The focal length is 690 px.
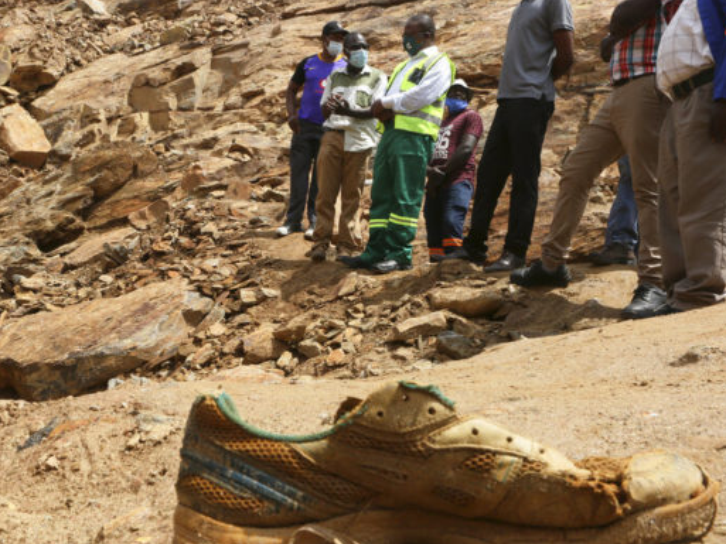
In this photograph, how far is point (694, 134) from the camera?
3196 mm

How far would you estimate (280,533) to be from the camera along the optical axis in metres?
1.35

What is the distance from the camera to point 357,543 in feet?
4.40

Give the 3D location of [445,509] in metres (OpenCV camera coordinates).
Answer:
(0.16, 0.46, 1.36)

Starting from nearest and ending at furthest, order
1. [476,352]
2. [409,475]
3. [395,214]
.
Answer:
[409,475] → [476,352] → [395,214]

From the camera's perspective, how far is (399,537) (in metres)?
1.39

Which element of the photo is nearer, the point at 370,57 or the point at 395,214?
the point at 395,214

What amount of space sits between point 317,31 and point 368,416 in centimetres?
1066

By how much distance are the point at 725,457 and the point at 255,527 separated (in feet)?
3.56

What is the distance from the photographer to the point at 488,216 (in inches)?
184

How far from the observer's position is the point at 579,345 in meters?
3.20

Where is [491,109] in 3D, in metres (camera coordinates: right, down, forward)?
(1.39, -1.78, 7.83)

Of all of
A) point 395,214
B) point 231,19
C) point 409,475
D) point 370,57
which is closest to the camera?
point 409,475

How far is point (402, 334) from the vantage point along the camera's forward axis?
13.0 feet

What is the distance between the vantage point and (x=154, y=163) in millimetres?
8229

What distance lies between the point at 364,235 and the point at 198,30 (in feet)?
25.3

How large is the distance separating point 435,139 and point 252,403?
266 cm

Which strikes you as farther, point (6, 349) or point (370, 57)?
point (370, 57)

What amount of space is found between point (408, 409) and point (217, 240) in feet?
17.0

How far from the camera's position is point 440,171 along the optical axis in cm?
525

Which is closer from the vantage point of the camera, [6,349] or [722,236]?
[722,236]

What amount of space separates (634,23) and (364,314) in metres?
2.18

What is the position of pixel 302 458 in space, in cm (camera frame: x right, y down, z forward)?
(-12, 37, 135)
